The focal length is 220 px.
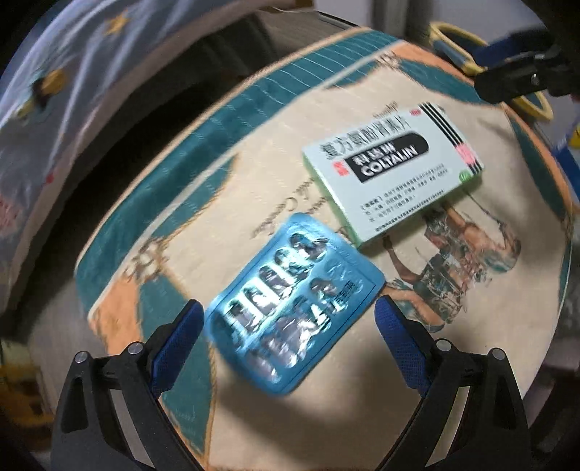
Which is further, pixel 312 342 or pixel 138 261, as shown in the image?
pixel 138 261

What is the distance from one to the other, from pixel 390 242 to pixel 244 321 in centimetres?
9.9

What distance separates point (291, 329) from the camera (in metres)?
0.112

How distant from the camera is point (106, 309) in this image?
0.135m

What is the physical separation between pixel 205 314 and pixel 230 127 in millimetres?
144

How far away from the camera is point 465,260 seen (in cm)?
11.8

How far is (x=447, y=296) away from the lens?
114 mm

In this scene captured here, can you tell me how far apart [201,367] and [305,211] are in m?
0.122

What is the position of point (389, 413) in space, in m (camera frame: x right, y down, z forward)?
(0.061, 0.107, 0.096)

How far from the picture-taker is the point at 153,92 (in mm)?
294

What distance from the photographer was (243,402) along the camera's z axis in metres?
0.109

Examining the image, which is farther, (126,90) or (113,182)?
(113,182)

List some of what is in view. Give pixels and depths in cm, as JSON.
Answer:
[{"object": "white COLTALIN medicine box", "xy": [395, 170], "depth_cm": 12.0}, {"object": "patterned mat", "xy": [232, 203], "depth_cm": 14.8}, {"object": "blue blister pack", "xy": [290, 308], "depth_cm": 11.6}]

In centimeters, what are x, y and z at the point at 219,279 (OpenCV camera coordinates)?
(-4.5, 2.5, 13.4)

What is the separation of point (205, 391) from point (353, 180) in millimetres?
161

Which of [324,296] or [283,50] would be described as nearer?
[324,296]

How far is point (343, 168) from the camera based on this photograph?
125 millimetres

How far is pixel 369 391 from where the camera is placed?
0.103 metres
